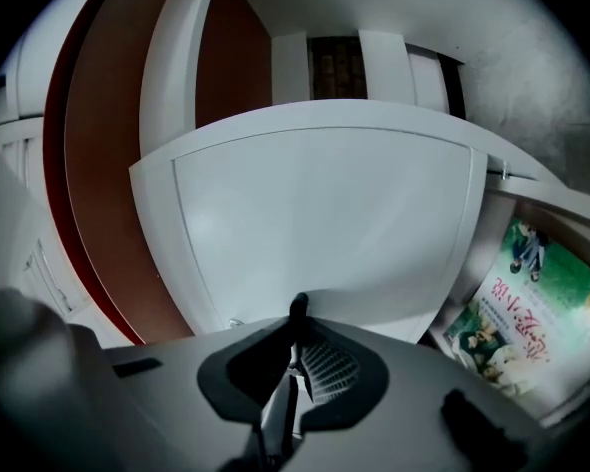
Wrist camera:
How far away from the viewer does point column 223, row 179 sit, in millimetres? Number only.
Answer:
80
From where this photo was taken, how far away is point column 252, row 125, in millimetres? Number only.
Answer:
66
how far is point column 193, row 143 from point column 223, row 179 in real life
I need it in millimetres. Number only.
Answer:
33
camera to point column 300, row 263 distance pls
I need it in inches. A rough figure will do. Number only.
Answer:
3
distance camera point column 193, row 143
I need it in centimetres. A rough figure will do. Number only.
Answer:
8
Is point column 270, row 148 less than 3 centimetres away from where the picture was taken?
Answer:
No
